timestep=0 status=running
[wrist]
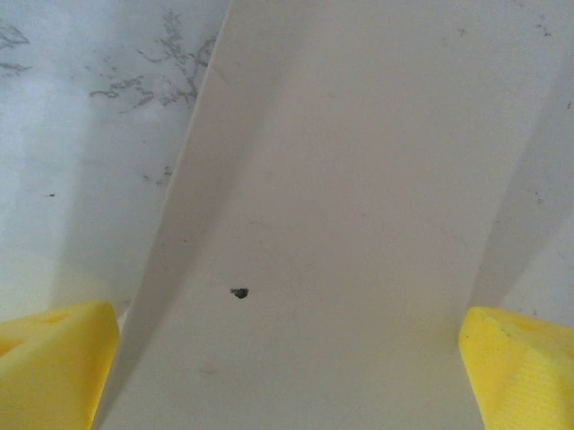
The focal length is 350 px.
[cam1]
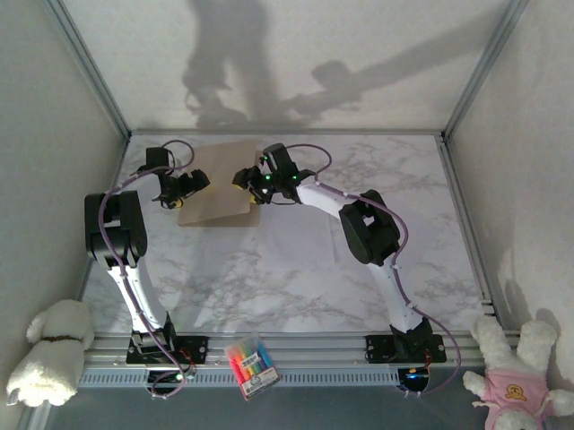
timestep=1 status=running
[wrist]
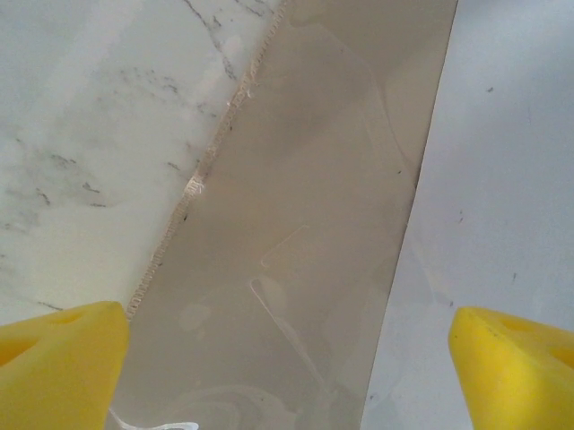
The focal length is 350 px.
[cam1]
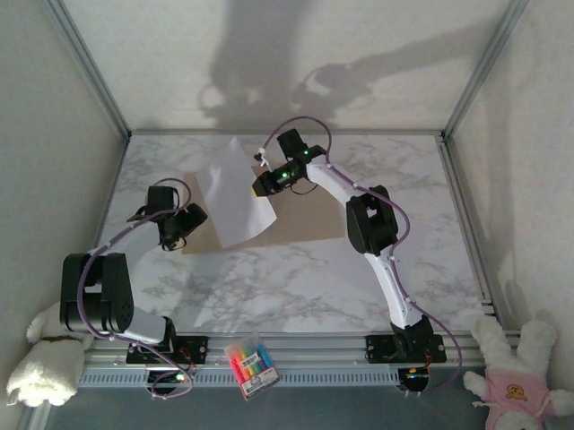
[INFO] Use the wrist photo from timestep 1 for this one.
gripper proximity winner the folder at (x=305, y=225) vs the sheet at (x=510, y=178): The folder
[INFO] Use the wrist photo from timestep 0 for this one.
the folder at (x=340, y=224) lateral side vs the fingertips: Right
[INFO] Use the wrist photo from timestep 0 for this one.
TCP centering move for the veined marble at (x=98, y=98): Left by 4.7 centimeters and up by 5.5 centimeters
